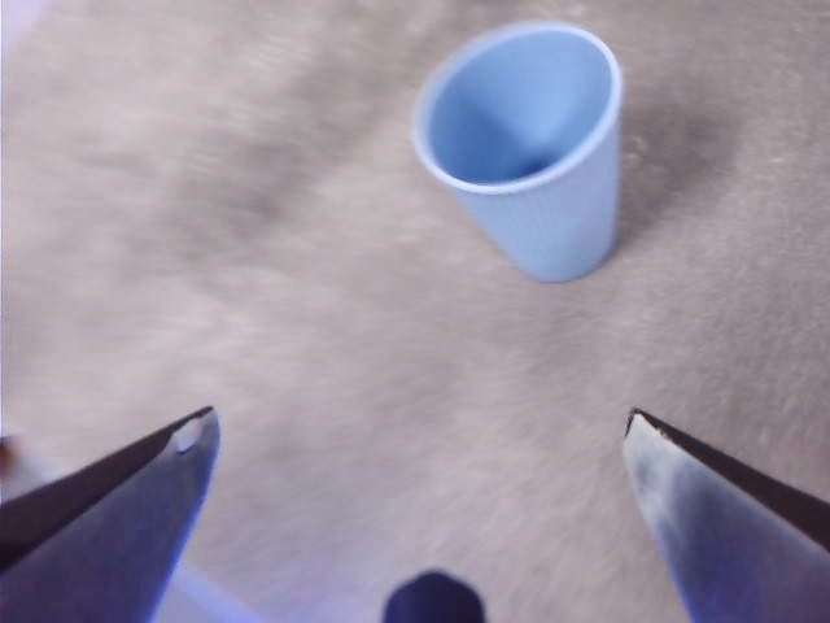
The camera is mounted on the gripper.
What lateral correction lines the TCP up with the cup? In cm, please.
right: 5 cm
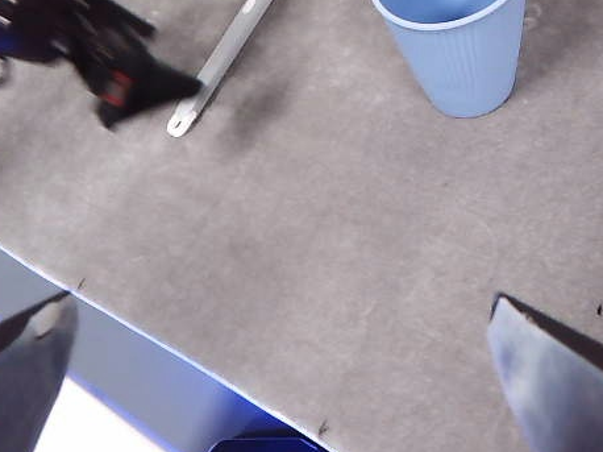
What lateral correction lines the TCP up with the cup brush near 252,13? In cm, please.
left: 3 cm
